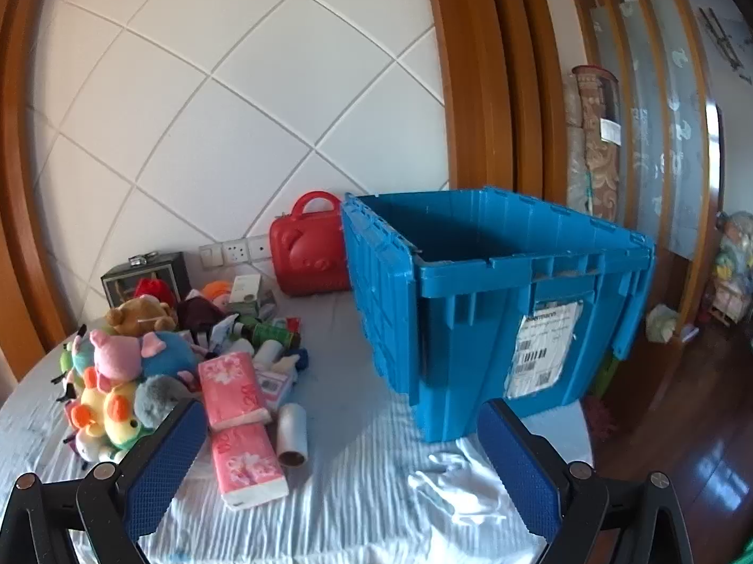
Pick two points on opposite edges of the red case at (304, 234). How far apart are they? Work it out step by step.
Real size: about 29.9 cm
Endpoints: (301, 195), (311, 295)
Size in the image = sqrt((311 - 301)^2 + (295 - 195)^2) = 100 px
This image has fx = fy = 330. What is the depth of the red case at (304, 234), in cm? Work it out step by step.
Distance = focal length * real size / size in the image = 330 * 29.9 / 100 = 98.7 cm
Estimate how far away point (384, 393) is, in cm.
58.0
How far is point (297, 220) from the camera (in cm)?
90.7
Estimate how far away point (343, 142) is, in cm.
95.9
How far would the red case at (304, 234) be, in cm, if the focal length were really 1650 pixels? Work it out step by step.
Distance = focal length * real size / size in the image = 1650 * 29.9 / 100 = 493.4 cm
